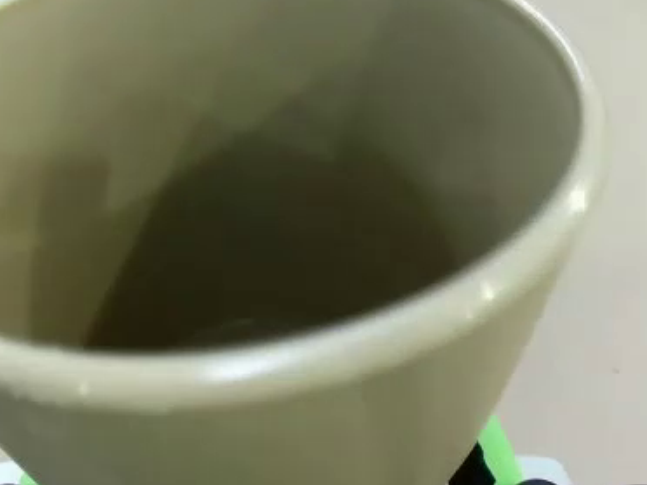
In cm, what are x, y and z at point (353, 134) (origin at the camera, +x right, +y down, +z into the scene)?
(0.6, -2.1, 12.2)

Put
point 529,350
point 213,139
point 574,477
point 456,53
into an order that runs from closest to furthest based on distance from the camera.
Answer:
point 456,53, point 213,139, point 574,477, point 529,350

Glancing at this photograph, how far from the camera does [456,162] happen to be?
4.29 inches

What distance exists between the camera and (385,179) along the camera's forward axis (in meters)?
0.12

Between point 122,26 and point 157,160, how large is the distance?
0.094 ft

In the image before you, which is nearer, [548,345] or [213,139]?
[213,139]

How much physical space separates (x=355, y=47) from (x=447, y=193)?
1.23 inches

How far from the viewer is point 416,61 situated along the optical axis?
0.11 metres

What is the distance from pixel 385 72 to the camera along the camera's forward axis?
0.11 m

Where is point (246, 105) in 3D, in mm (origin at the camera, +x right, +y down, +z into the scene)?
(-15, -27, 121)

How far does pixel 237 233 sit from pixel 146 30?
0.05 metres

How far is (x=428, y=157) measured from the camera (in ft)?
0.38

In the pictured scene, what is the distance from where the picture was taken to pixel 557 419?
205 millimetres

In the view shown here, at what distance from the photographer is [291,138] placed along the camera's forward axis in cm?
12.5

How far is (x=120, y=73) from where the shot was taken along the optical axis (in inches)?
4.26

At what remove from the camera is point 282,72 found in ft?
0.38

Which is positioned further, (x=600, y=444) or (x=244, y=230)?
(x=600, y=444)

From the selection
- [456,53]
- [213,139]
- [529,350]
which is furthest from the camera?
[529,350]

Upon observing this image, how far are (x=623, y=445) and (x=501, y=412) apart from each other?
0.151 ft

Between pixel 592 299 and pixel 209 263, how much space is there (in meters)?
0.17

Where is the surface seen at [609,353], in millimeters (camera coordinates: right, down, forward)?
(110, 43, 224)

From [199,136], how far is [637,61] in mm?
371
